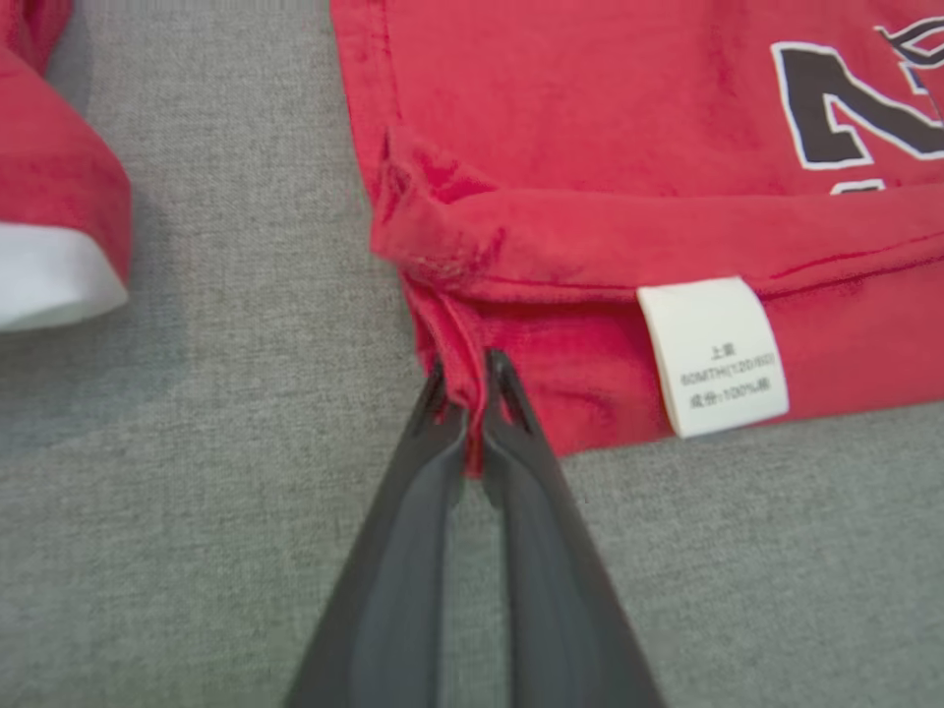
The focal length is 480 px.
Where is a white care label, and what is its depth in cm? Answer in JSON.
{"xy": [723, 382], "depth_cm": 9.8}
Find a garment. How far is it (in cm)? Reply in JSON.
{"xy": [614, 146], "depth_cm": 14.5}
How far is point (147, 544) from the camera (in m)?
0.097
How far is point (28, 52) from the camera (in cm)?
11.6
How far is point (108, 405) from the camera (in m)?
0.104
